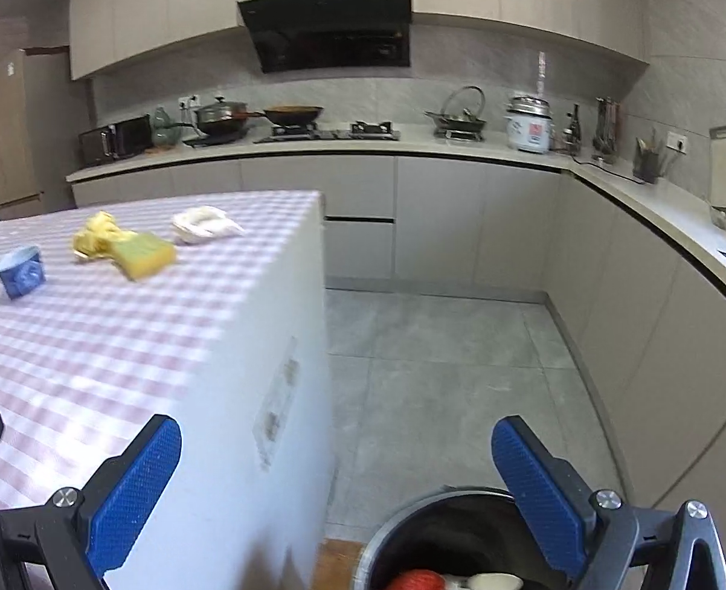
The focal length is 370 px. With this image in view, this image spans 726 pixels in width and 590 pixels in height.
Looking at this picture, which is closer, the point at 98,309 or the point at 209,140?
the point at 98,309

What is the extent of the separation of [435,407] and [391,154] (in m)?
1.107

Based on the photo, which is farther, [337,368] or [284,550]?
[337,368]

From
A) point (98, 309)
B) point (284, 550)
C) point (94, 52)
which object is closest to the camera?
point (98, 309)

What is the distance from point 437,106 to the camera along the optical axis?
1.937 m

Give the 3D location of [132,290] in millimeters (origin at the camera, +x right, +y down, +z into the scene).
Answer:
(-254, -7, 353)

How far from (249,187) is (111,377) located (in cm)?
167.7

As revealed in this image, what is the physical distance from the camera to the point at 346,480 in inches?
41.29

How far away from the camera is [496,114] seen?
190.9cm

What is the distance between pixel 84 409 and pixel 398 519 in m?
0.312

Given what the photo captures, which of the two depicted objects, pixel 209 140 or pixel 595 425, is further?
pixel 209 140

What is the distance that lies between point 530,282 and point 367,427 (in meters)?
1.203

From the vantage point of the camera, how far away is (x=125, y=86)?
193.6 centimetres

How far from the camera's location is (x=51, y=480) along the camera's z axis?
0.148 meters

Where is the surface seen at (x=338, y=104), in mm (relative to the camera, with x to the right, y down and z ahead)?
(-127, -1136, 1993)

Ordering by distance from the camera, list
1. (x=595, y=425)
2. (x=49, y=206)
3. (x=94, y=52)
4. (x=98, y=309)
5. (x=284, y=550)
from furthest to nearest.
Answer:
(x=49, y=206) → (x=94, y=52) → (x=595, y=425) → (x=284, y=550) → (x=98, y=309)

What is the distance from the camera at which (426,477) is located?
41.71 inches

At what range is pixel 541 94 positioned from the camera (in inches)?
70.45

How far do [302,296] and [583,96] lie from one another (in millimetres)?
2228

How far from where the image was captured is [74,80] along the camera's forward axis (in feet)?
5.557

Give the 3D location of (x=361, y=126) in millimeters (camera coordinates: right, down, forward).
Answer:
(4, -876, 1787)

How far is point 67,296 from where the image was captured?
34.5cm

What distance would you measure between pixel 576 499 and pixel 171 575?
282 mm
